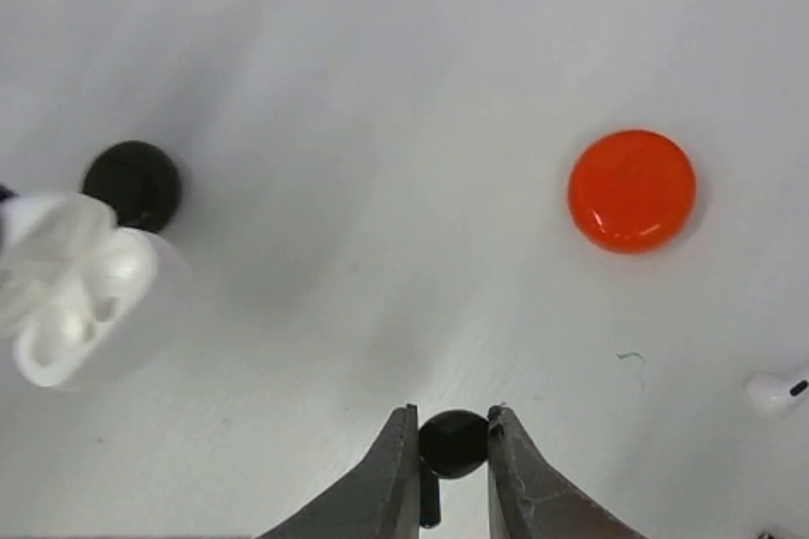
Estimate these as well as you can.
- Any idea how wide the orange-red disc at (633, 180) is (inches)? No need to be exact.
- Best guess: 2 inches.
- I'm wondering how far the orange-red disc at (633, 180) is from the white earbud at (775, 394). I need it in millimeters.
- Somewhere around 94 millimeters.
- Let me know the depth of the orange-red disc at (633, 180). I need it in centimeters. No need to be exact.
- I'd say 25 centimeters.
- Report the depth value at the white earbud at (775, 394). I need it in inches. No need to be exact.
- That's 9 inches.
